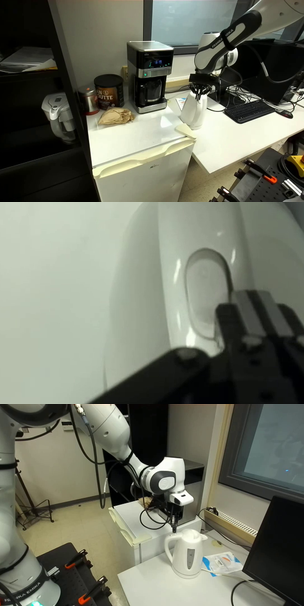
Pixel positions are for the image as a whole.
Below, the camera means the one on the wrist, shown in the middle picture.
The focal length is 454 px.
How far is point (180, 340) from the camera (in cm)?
17.1
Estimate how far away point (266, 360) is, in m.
0.120
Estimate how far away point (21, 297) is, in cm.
43.4
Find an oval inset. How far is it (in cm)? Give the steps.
Pixel: (204, 289)
Endpoints: (185, 296), (230, 292)
Apparent size = √((230 - 185)² + (296 - 292)²) = 45 px
Real size ≈ 1.6 cm
Distance from the camera = focal length × real size / apparent size = 454 × 1.6 / 45 = 16.1 cm
